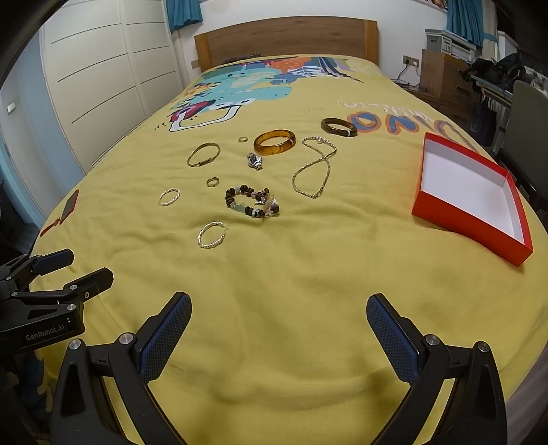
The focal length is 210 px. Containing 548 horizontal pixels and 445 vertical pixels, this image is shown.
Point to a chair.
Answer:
(527, 119)

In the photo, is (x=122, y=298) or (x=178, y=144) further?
(x=178, y=144)

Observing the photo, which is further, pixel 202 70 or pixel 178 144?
pixel 202 70

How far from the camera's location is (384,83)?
0.834 metres

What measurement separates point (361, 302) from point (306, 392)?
0.086m

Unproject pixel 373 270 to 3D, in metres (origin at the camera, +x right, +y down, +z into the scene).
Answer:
(0.088, 0.034, 0.181)

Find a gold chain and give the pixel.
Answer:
(313, 168)

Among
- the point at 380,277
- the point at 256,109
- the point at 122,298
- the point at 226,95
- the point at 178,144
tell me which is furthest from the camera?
the point at 226,95

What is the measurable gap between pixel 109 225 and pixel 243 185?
264 mm

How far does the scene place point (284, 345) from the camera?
15.1 centimetres

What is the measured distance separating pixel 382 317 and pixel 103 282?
0.199 m

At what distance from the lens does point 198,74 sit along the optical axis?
150.4 cm

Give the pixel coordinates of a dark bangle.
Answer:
(338, 127)

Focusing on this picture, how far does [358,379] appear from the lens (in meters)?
0.118

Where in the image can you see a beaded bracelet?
[252,202]

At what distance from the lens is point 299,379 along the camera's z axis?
130mm

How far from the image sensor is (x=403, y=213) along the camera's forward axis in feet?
0.750

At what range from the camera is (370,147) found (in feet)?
1.065

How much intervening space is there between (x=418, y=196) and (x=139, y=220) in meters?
0.396

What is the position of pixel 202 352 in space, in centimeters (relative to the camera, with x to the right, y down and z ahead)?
(-6.6, 10.2, 15.4)

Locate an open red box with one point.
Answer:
(474,196)

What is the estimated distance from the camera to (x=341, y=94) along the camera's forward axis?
577 millimetres
